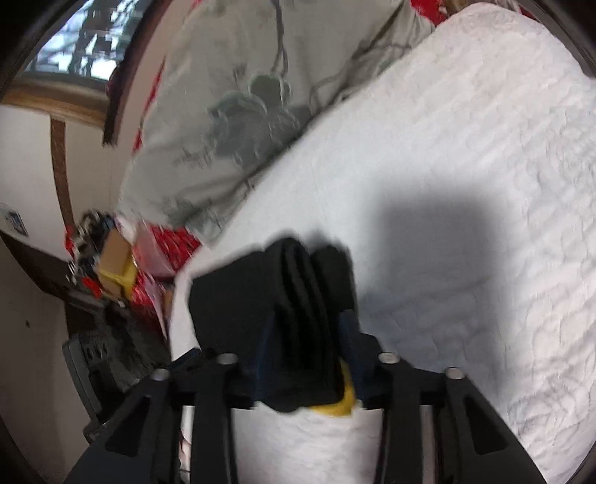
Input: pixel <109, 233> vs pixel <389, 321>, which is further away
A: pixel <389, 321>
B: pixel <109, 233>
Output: B
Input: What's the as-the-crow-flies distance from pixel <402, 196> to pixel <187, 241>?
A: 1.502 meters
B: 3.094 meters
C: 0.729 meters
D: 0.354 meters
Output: C
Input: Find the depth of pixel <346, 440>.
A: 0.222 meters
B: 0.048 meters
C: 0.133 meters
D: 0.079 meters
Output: C
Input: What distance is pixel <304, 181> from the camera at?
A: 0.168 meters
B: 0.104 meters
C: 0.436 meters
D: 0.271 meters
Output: D
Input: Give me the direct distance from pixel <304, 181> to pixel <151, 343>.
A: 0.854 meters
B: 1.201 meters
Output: A
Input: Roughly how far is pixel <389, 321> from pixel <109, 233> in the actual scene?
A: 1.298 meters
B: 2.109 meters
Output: A
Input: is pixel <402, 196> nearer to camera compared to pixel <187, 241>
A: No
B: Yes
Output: B
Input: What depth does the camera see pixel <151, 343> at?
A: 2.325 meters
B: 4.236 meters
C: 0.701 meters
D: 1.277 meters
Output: C
